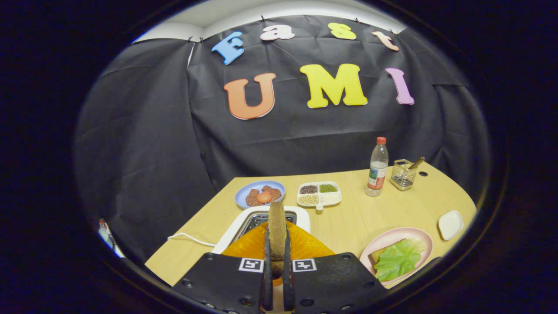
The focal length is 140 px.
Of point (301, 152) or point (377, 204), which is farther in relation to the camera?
point (301, 152)

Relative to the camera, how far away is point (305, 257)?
0.233ft

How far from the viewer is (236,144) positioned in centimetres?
80.5

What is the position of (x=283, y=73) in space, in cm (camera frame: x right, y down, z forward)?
(0.0, -56.9, 67.4)

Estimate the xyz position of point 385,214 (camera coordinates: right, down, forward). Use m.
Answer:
(0.317, 0.196, 0.313)

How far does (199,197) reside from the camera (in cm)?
75.9

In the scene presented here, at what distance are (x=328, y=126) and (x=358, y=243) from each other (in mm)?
676

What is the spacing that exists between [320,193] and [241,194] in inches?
12.37

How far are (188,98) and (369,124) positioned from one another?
1.160 metres

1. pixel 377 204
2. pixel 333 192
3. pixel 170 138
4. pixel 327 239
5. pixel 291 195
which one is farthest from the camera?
pixel 170 138

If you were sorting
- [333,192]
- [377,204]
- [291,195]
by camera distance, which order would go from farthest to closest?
[291,195] > [333,192] > [377,204]

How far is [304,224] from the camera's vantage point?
6.81 inches

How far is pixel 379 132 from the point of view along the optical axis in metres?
0.702

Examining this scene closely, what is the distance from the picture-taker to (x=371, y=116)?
2.240ft

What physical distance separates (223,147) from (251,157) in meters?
0.193

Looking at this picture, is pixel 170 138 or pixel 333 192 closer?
pixel 333 192

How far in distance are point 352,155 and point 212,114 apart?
0.897 metres

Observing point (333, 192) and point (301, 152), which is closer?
point (333, 192)

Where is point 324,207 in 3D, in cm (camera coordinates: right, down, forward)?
(13.8, 18.6, 43.3)

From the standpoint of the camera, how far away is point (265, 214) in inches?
8.65

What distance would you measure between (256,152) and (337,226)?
2.084 feet

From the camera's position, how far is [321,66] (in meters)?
0.626

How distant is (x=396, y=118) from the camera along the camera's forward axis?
0.645 meters
